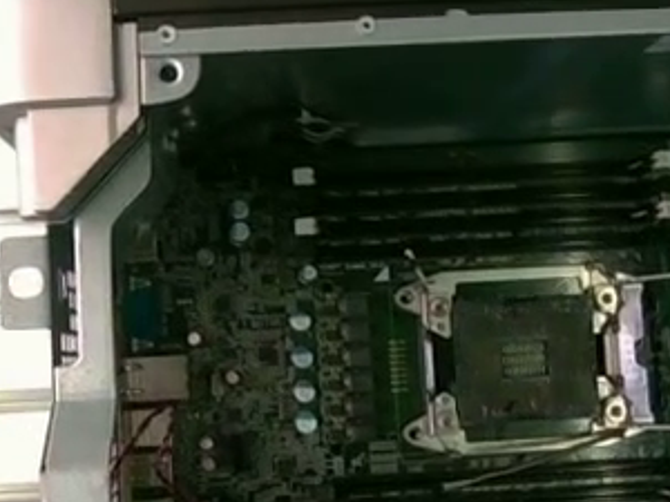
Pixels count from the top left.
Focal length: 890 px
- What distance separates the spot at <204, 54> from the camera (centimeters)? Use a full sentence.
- Relative to the camera, the spot at <204, 54> sits at a depth of 22.2 cm.
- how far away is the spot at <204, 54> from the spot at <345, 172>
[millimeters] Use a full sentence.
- The direct distance between the spot at <345, 172> and the spot at <204, 54> works out to 153 mm.
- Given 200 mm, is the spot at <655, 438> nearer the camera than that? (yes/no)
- no
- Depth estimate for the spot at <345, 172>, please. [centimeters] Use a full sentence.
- From the lens, the spot at <345, 172> is about 36.9 cm away.
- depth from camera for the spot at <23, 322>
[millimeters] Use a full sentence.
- In camera coordinates, the spot at <23, 322> has a depth of 223 mm.
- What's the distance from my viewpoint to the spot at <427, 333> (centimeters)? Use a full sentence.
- The spot at <427, 333> lies at roughly 36.4 cm from the camera.
